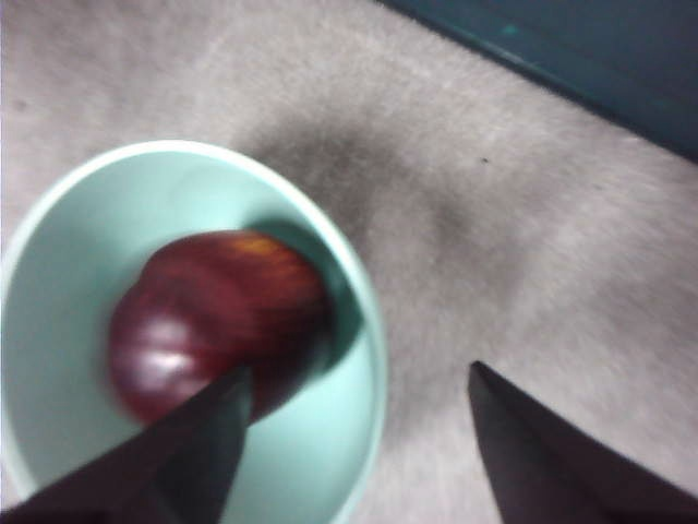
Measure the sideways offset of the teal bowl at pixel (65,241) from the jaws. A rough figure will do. Left by 8 cm.
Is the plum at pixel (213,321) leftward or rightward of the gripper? Left.
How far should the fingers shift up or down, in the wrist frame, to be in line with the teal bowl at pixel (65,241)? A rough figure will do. Up by 3 cm.
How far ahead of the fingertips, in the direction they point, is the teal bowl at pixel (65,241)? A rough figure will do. About 3 cm.
